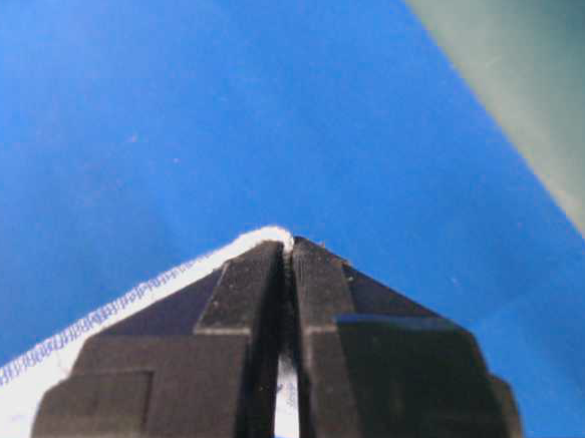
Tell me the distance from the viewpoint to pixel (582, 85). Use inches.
I'd say 13.1 in.
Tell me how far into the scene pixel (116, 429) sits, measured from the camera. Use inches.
Pixel (116, 429) sits about 2.6 in away.
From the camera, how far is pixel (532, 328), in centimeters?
Looks like 28.7 cm.
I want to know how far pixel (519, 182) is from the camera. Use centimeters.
It's 31.7 cm away.
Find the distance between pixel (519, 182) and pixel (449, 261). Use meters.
Straight line: 0.055 m.
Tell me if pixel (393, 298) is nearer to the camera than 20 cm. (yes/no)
yes
